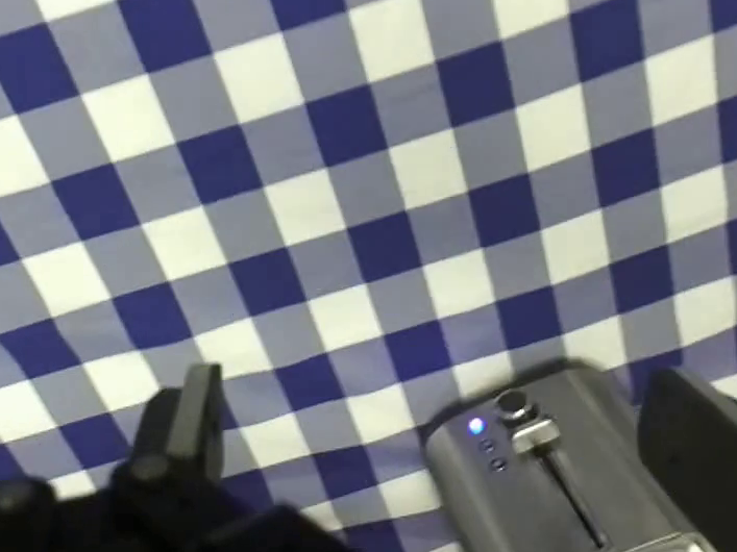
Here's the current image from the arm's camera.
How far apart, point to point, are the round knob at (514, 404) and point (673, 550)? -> 5.3 inches
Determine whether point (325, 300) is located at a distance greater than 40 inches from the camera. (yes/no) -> No
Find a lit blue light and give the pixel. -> (475, 426)
